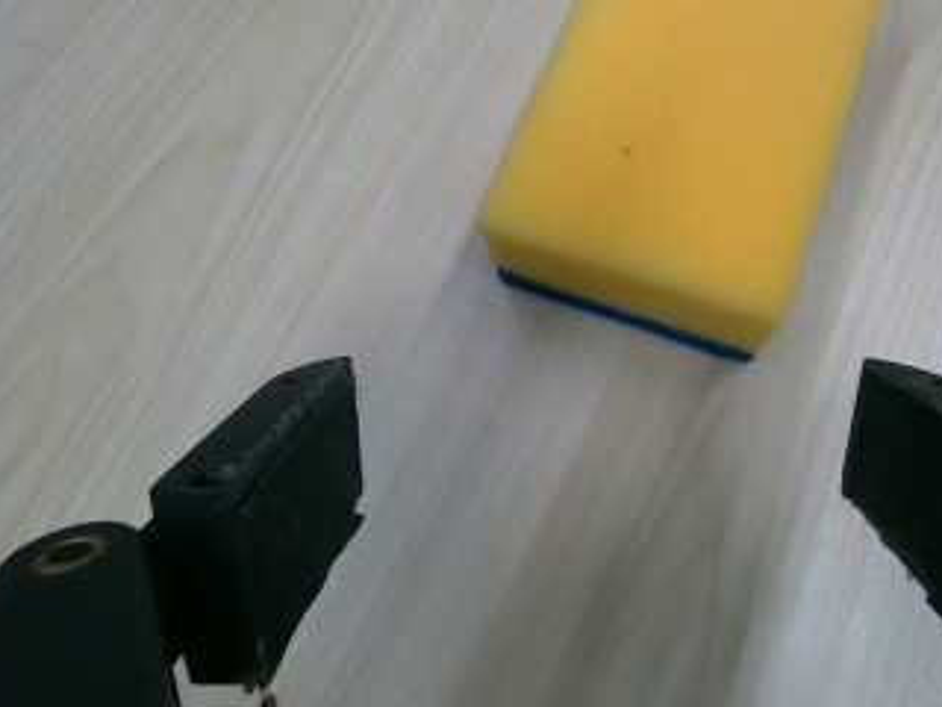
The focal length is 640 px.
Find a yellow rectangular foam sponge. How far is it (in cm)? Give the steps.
Pixel: (654, 198)
Edge pixels: (538, 94), (821, 184)
Span in the image = √((821 − 538)² + (184 − 94)²) = 297 px
Physical span ≈ 6.6 cm
Distance = focal length × physical span / span in the image = 640 × 6.6 / 297 = 14.2 cm
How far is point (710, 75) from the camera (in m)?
0.143
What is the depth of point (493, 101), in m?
0.189
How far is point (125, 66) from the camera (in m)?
0.206
